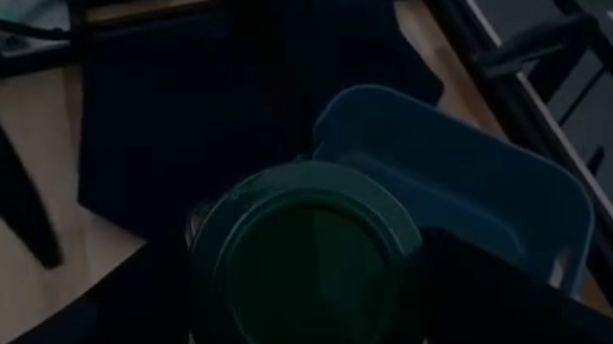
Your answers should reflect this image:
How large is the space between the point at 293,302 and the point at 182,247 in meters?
0.02

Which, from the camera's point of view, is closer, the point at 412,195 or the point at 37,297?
the point at 37,297

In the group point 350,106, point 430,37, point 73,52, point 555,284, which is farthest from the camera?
point 430,37

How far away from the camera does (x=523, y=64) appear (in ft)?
1.32

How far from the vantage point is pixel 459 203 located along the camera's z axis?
36.6 centimetres

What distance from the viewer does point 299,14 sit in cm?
13.9

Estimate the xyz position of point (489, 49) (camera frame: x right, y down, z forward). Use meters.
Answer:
(0.132, -0.089, 0.406)

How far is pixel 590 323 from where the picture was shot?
0.234 ft

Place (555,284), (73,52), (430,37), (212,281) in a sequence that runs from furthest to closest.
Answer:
(430,37) > (73,52) > (555,284) > (212,281)

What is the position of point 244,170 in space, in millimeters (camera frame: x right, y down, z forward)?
(-40, -1, 350)

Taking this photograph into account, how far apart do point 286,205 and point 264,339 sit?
0.078ft

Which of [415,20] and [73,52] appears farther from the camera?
[415,20]

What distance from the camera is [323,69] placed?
0.38 m

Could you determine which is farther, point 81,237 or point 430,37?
point 430,37

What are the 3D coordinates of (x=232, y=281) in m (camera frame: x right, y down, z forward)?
(-0.013, 0.019, 0.094)

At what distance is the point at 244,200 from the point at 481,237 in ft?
0.95

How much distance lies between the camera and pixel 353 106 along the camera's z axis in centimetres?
34.1

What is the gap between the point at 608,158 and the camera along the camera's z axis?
4.658 ft

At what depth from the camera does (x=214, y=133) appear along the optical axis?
35.8 centimetres

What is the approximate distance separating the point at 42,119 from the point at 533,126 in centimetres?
34.4

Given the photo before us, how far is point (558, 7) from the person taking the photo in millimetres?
1627

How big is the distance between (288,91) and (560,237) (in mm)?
246

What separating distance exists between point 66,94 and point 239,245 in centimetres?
34.5
